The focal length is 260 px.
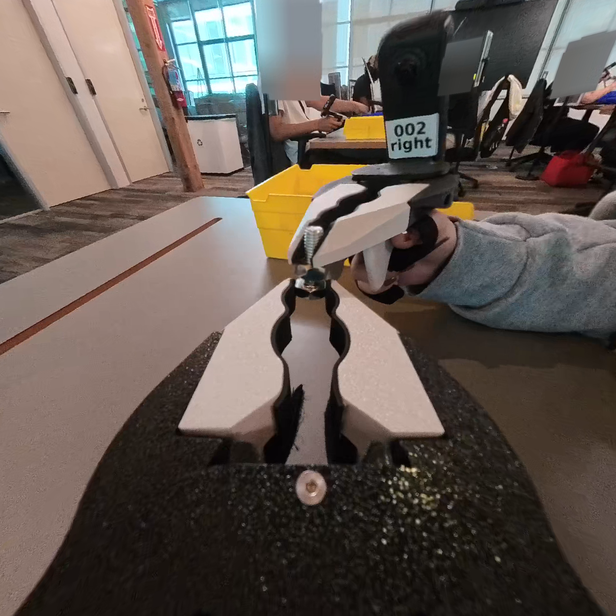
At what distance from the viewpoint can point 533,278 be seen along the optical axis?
22.9cm

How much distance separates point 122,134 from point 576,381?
518.6cm

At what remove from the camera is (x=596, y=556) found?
0.446 feet

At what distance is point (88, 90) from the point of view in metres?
3.204

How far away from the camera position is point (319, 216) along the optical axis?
14.6cm

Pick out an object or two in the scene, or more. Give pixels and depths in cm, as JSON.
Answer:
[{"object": "silver bolt", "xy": [312, 238], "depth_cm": 12.8}, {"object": "grey table", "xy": [100, 350], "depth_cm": 27.1}, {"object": "yellow bin", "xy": [286, 206], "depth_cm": 34.2}]

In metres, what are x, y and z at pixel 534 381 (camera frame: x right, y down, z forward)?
(0.194, 0.063, 0.221)

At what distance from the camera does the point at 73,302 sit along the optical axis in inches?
13.52

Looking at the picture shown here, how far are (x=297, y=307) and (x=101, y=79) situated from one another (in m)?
5.001

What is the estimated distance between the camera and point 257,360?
0.083 metres

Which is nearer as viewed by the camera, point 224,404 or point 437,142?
point 224,404

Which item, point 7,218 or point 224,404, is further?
point 7,218

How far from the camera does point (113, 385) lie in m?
0.235

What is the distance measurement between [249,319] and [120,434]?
0.052m

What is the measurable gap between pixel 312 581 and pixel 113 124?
5.107 metres

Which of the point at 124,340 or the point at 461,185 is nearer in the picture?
the point at 124,340

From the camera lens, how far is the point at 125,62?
3.607 m

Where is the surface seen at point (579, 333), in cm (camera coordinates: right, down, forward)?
(27.3, 2.6, 26.0)
